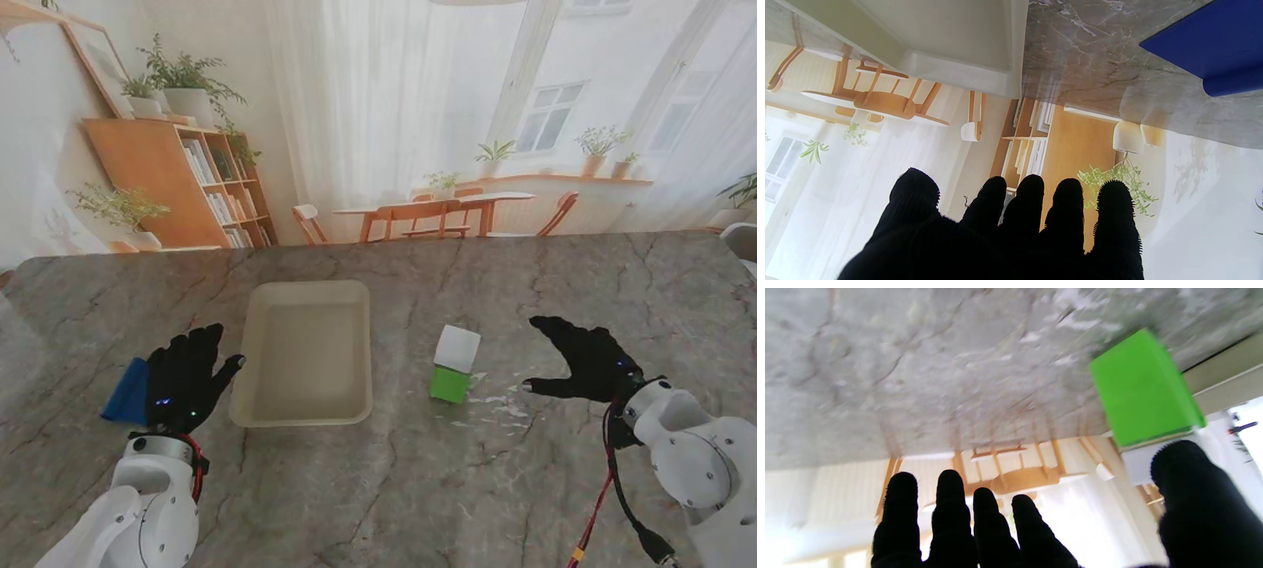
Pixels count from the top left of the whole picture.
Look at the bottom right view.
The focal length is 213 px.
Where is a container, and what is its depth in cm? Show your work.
Pixel: (1144, 388)
Opposite edges: (1124, 340), (1164, 439)
Size in the image = sqrt((1164 - 1124)^2 + (439 - 340)^2) = 107 px
Actual size ≈ 9.4 cm
Depth = focal length * actual size / size in the image = 213 * 9.4 / 107 = 18.7 cm
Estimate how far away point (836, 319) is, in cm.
13.2
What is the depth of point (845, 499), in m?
0.389
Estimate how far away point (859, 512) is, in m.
0.388
